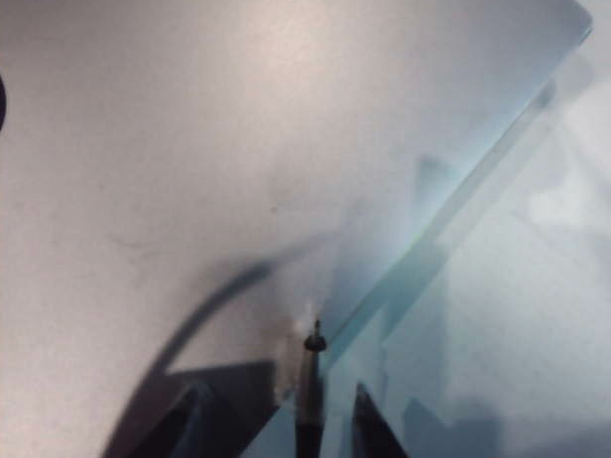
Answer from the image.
Of pixel (141, 365) and pixel (451, 239), the more remote from the camera is pixel (451, 239).
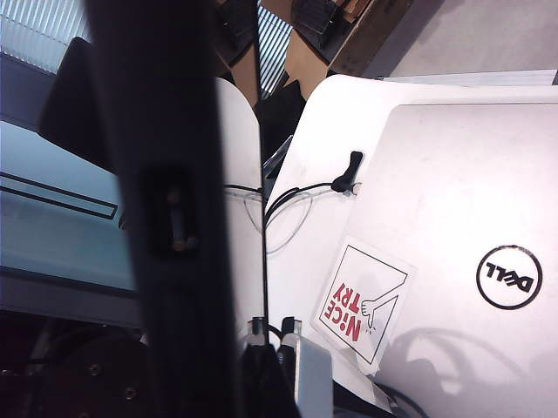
Of pixel (350, 293) and pixel (320, 181), the more remote from the camera is pixel (320, 181).
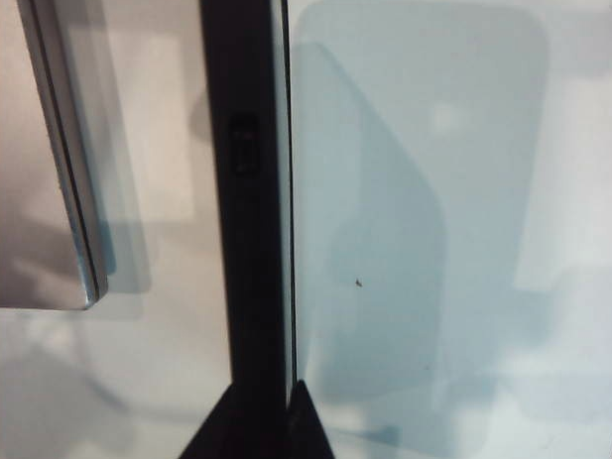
Of pixel (117, 194) and pixel (534, 69), the more remote from the camera is pixel (117, 194).
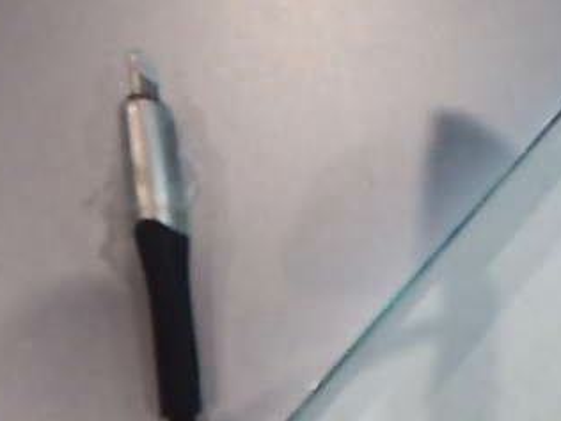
Of pixel (521, 210) and pixel (180, 192), the more remote from the camera is pixel (521, 210).
